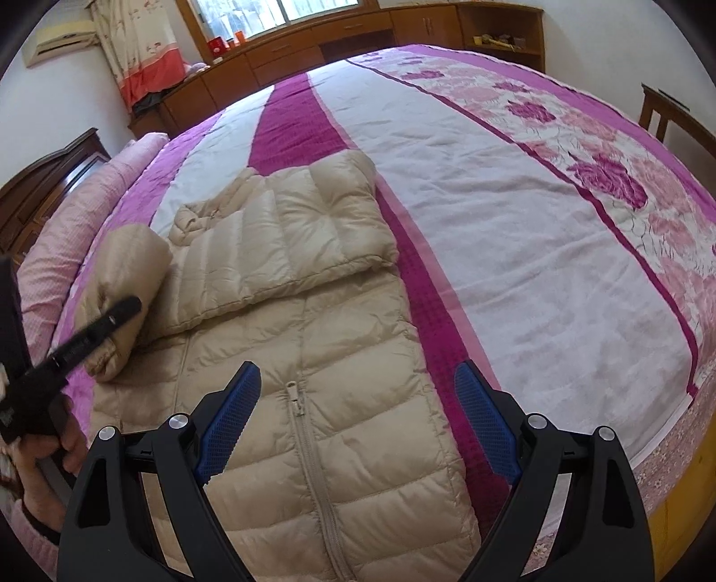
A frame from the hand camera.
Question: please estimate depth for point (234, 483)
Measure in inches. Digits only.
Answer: 5.8

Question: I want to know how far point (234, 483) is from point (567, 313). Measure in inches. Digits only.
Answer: 10.9

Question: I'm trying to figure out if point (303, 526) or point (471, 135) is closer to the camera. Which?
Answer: point (303, 526)

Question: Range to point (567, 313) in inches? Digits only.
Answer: 6.7

